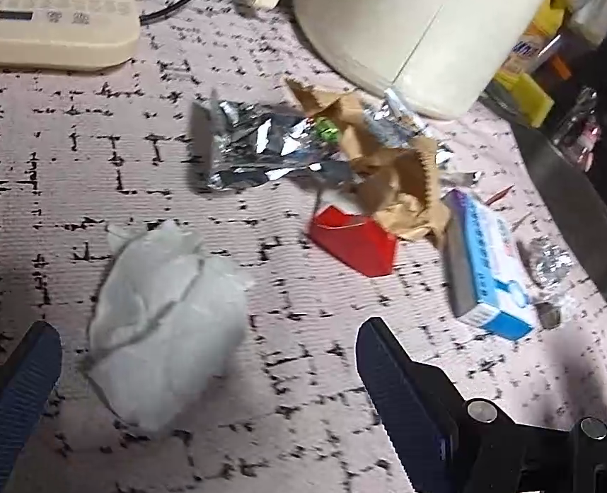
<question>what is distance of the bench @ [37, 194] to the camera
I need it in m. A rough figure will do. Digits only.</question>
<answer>0.17</answer>
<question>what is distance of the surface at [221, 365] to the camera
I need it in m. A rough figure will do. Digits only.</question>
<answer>0.18</answer>
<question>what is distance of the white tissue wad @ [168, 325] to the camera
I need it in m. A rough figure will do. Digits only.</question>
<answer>0.16</answer>
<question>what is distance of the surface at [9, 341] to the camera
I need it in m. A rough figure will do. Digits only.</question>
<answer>0.13</answer>
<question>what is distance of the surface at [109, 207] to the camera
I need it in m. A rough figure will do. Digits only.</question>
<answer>0.19</answer>
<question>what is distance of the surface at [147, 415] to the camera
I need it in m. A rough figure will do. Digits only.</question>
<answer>0.15</answer>
